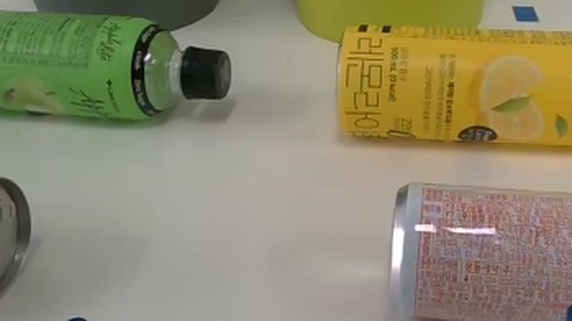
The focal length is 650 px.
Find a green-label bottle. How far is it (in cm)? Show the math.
Pixel: (122, 67)
Edge pixels: (80, 115), (85, 16)
Size in the image = √((85 − 80)² + (115 − 16)²) = 99 px
Real size ≈ 6.1 cm
Distance from the camera = focal length × real size ÷ size in the image = 650 × 6.1 ÷ 99 = 40.1 cm
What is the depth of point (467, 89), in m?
0.34
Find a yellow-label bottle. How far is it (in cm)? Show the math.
Pixel: (392, 82)
Edge pixels: (528, 143), (532, 32)
Size in the image = √((532 − 528)² + (143 − 32)²) = 111 px
Real size ≈ 6.1 cm
Distance from the camera = focal length × real size ÷ size in the image = 650 × 6.1 ÷ 111 = 35.7 cm
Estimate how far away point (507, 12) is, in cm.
56.5
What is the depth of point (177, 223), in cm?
31.9
